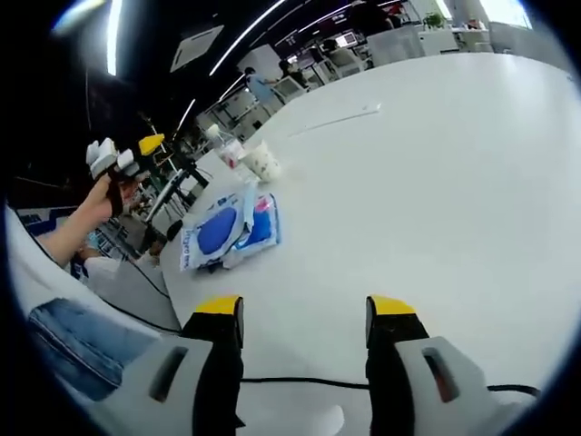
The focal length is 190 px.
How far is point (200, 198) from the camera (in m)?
0.756
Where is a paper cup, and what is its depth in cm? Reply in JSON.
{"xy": [259, 159], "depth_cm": 37.3}
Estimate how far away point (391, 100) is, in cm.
36.0
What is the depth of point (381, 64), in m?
1.041
